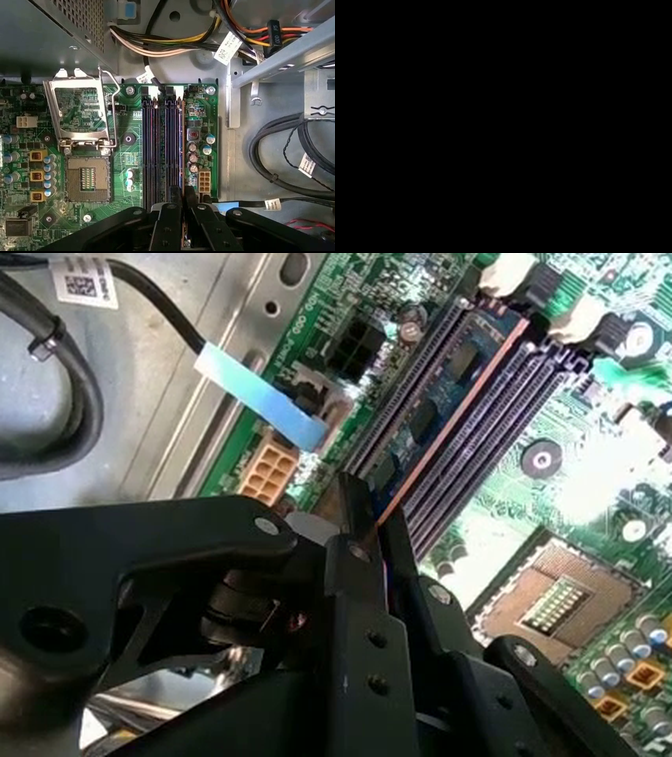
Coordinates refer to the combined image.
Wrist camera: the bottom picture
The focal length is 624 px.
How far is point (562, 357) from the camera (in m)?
0.150
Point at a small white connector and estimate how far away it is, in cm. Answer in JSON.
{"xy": [270, 466], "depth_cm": 16.7}
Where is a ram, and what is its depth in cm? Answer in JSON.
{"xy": [450, 378], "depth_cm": 15.8}
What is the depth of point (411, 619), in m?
0.118
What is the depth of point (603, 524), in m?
0.191
